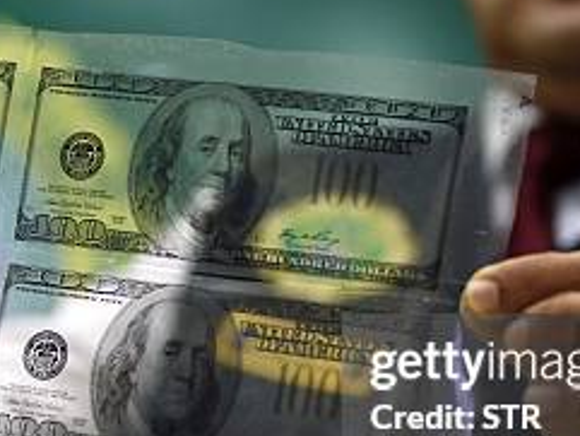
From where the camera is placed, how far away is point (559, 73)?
3.02ft

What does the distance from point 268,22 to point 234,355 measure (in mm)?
735

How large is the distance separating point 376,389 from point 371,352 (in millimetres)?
12

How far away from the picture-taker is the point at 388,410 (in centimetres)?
45

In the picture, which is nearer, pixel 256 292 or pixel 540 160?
pixel 256 292

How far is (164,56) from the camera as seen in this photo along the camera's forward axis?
0.48 m

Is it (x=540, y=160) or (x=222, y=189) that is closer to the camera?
(x=222, y=189)

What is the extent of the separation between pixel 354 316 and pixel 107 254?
0.30 ft

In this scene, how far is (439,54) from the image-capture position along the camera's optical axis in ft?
3.92

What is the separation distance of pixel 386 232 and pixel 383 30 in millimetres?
772

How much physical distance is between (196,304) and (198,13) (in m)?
0.74

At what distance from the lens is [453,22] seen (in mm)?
1226

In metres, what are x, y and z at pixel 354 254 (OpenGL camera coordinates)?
(0.02, -0.01, -0.46)

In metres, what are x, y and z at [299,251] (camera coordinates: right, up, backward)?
(0.00, -0.01, -0.46)

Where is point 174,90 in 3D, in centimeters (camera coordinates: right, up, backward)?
(-4, 5, -48)

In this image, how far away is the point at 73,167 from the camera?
0.48 m

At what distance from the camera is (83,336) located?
47 cm

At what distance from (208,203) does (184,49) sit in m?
0.06

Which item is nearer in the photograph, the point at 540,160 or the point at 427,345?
the point at 427,345

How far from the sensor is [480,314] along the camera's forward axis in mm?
428

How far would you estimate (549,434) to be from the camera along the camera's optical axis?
443 mm
